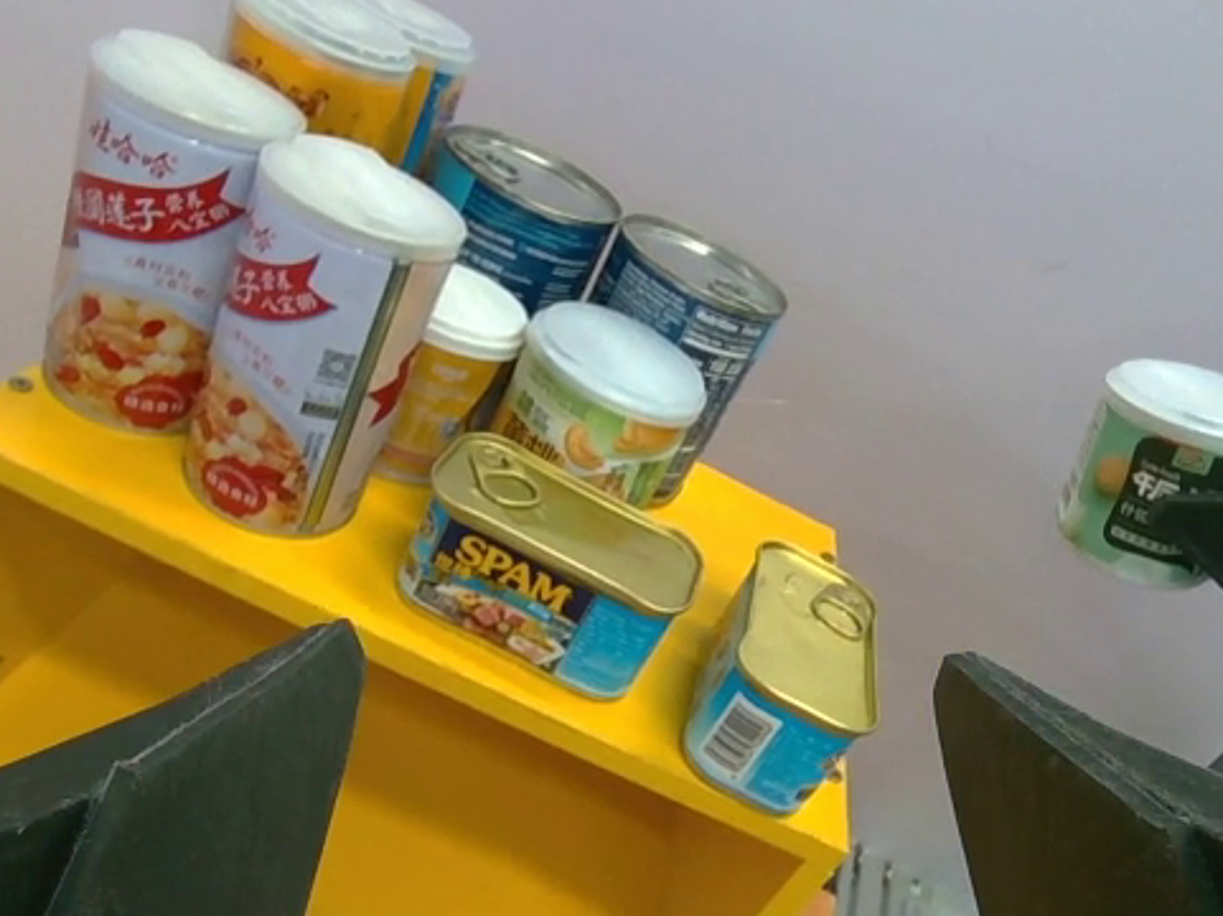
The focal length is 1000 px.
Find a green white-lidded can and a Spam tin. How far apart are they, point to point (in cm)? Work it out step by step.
Green white-lidded can: at (1178, 428), depth ≈ 35.8 cm
Spam tin: at (527, 561), depth ≈ 33.4 cm
Offset in the image plane ≈ 23.8 cm
Depth offset = 35.8 - 33.4 = 2.4 cm
Straight-line distance = √(offset in the image plane² + depth offset²) = √(23.8² + 2.4²) = 23.9 cm
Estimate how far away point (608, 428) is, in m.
0.37
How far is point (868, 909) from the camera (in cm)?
84.8
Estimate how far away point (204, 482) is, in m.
0.34
